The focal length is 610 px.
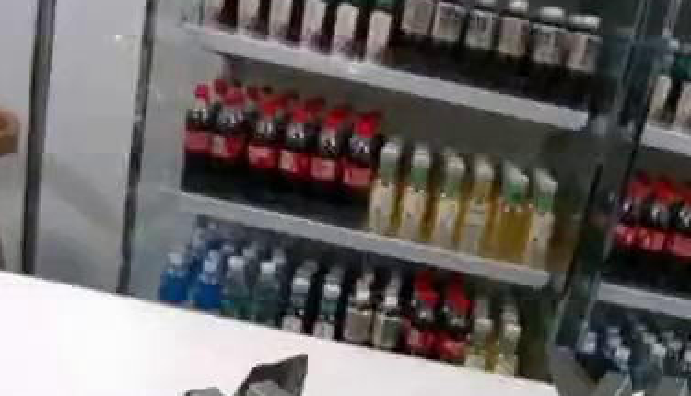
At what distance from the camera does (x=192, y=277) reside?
57.97 inches

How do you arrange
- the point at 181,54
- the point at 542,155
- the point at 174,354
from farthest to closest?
the point at 181,54, the point at 542,155, the point at 174,354

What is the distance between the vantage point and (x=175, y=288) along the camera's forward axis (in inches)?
57.43

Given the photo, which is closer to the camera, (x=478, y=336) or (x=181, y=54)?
(x=478, y=336)

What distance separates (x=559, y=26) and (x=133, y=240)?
102.3cm

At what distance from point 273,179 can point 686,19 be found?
1.046m

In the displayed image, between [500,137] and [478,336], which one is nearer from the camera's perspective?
[478,336]

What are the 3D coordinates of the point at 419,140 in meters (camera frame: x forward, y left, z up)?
(1.698, -0.208, 0.157)

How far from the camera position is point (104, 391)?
0.506 meters

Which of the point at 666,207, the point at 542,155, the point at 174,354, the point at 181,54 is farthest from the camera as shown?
the point at 181,54

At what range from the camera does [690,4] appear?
1345 mm

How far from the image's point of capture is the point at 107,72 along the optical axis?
2.016 m

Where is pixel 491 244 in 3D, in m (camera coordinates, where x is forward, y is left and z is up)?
(1.368, -0.334, -0.106)

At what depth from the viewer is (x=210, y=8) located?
1.374m

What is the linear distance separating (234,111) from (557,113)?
71.1 cm

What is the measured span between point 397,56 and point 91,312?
0.930m

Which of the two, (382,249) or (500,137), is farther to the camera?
(500,137)

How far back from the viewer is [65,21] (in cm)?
201.4

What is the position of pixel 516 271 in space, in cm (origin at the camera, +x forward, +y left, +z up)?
(133.0, -38.5, -16.5)

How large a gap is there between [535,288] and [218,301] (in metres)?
0.762

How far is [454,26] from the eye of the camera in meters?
1.321

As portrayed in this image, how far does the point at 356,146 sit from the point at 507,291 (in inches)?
22.60

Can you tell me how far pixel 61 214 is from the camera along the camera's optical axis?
2132mm
